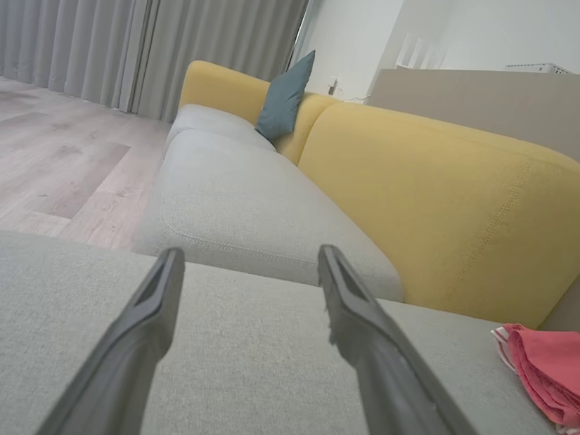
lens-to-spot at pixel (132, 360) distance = 2.6 in
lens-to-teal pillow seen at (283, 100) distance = 73.8 in
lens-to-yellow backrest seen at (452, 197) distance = 30.5 in
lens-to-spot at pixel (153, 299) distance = 3.2 in
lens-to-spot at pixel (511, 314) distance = 30.4 in
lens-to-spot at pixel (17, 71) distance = 115.5 in
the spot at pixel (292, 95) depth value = 72.5 in
